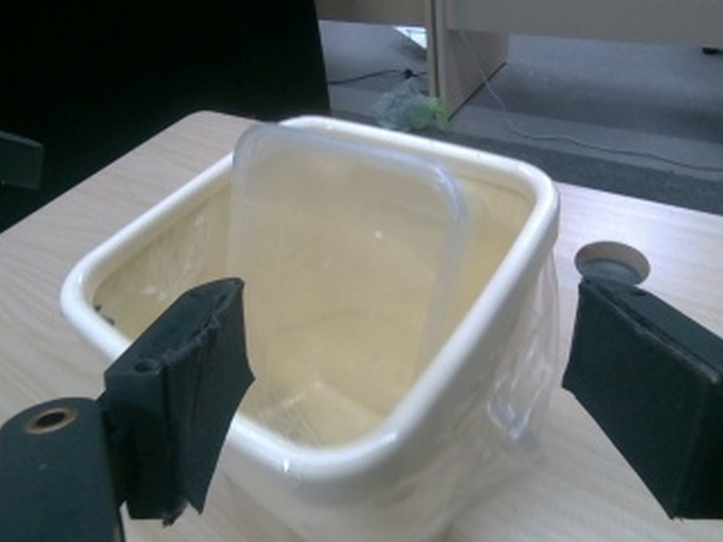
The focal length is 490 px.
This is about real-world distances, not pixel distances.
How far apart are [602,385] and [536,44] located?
2541mm

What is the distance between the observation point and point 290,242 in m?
0.258

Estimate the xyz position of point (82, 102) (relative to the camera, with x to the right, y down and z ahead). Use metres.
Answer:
(-0.555, -0.335, 0.971)

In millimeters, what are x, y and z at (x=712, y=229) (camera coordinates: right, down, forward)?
(265, -31, 366)

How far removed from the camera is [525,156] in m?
1.639

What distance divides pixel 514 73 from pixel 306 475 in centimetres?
225.9

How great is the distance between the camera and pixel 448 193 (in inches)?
9.03

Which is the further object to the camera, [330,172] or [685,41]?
[685,41]

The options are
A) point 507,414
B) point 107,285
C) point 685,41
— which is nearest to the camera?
point 107,285

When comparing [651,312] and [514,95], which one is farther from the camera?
[514,95]

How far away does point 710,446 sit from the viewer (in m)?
0.067

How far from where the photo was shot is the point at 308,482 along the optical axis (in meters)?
0.127

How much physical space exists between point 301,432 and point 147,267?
136mm

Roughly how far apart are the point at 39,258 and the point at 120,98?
69.1 cm

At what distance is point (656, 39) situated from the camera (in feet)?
4.578

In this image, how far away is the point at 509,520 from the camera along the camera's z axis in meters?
0.248

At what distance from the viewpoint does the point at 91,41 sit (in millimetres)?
950

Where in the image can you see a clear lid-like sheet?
(346, 240)
